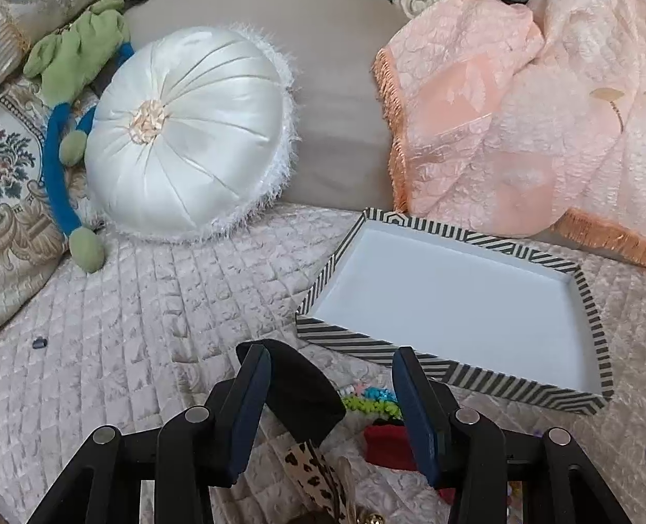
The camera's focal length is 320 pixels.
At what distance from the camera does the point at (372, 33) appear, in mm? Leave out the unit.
441
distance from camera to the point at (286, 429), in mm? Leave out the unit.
238
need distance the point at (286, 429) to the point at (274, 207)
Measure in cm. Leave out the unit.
40.9
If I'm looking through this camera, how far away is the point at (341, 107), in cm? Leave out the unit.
49.1
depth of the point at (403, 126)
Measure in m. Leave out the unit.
0.440
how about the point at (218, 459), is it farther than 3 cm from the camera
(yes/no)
yes
